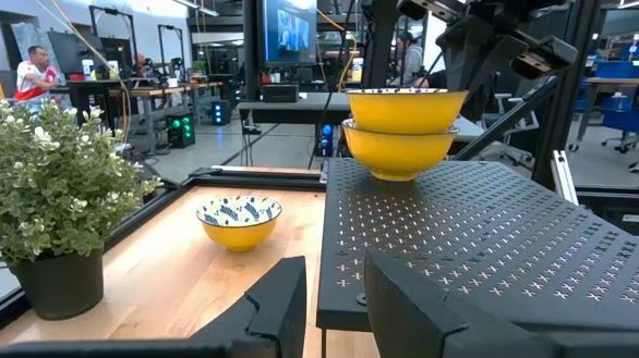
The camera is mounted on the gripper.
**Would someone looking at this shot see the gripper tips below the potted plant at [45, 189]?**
yes

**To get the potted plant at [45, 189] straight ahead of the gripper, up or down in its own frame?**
down

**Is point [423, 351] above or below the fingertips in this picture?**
below

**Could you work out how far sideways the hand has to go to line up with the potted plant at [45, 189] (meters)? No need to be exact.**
0.22 m to the left

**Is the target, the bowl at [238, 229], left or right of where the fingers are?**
left

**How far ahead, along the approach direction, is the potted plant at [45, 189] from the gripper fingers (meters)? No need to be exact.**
0.18 m

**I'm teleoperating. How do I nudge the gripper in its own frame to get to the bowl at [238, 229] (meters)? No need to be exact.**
0.09 m to the left, 0.14 m down and 0.33 m forward

